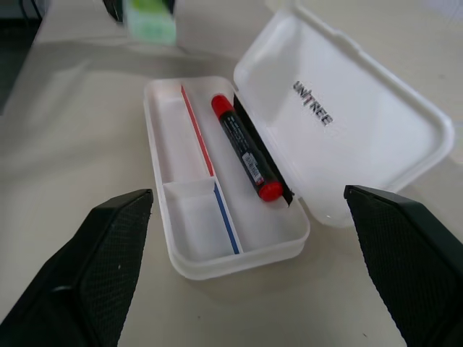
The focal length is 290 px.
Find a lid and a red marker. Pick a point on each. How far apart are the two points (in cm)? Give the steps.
Lid: at (338, 122), depth ≈ 17.9 cm
Red marker: at (265, 183), depth ≈ 18.6 cm
Gap in the image plane ≈ 5.9 cm
Depth gap = 18.6 - 17.9 = 0.7 cm
Straight-line distance = √(gap in the image plane² + depth gap²) = √(5.9² + 0.7²) = 5.9 cm
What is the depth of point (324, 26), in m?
0.201
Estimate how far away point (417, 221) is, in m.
0.068
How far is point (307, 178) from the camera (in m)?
0.191
